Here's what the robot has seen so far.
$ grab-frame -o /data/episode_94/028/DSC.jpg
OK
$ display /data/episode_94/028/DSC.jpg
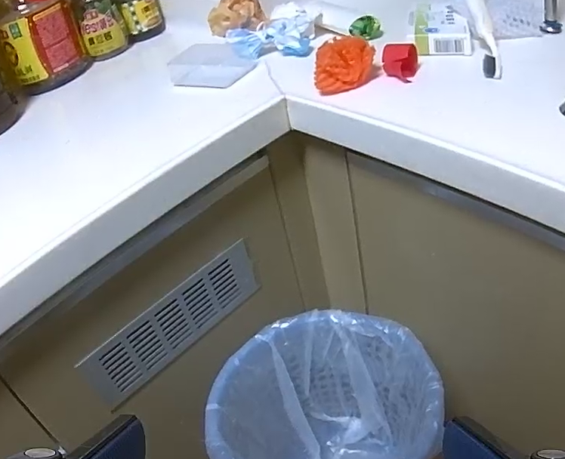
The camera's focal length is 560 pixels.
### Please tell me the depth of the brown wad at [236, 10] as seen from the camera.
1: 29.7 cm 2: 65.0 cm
2

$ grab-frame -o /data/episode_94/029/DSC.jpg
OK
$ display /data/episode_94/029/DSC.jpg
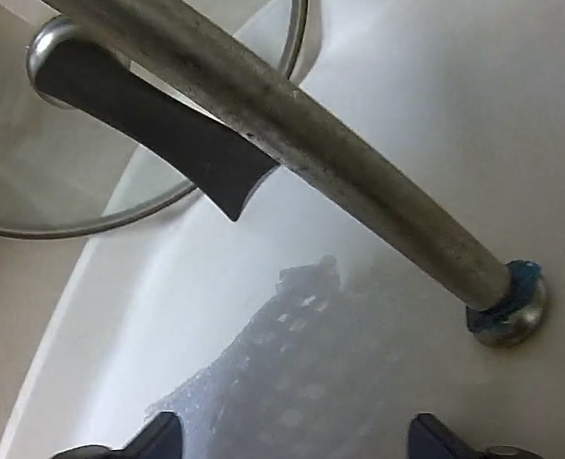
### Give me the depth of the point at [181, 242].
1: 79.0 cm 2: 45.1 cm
2

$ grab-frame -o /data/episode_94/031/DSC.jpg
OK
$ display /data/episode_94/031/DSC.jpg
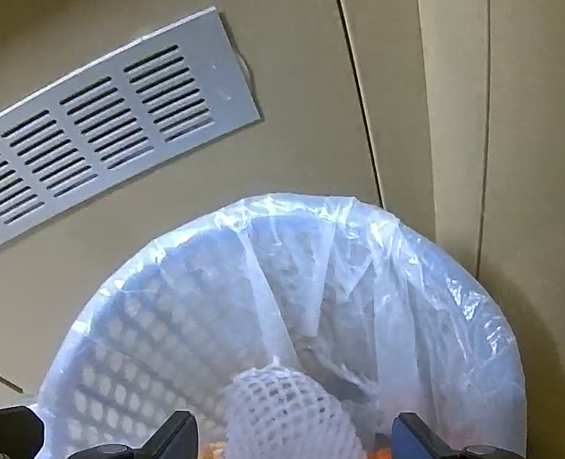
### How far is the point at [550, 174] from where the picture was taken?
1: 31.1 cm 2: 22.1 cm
2

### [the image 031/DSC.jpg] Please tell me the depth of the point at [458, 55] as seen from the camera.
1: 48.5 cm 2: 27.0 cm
2

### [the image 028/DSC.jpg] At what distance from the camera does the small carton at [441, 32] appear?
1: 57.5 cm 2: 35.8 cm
1

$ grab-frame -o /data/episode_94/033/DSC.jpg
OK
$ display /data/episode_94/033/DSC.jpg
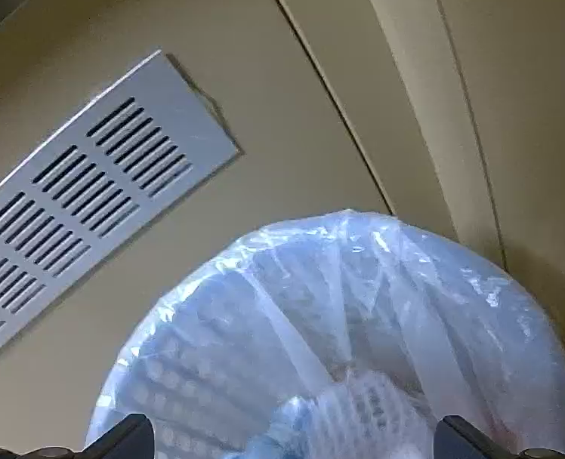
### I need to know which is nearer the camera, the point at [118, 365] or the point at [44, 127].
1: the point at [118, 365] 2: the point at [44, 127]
2

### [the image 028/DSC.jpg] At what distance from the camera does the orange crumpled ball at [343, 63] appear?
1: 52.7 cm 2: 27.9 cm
1

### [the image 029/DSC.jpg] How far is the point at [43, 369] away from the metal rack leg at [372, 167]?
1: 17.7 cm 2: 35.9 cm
2

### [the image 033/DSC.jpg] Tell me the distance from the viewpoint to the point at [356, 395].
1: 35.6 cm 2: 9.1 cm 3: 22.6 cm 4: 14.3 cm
1

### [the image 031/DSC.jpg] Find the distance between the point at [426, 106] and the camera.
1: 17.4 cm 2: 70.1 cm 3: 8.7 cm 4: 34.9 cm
4

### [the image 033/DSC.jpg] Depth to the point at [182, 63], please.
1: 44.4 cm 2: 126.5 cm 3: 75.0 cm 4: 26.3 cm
4

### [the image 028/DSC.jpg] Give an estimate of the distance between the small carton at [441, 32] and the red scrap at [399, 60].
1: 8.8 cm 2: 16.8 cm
1

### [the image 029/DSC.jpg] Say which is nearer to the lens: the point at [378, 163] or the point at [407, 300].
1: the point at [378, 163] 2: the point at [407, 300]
1

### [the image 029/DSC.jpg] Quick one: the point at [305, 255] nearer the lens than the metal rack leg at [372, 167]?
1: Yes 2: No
2

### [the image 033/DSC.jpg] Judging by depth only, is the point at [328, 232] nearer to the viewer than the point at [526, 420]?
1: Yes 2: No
2

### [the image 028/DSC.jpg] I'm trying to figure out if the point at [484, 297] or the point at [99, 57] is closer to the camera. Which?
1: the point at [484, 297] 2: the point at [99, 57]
1

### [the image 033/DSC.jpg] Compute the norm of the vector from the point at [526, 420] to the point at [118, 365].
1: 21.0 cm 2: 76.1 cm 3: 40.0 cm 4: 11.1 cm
1

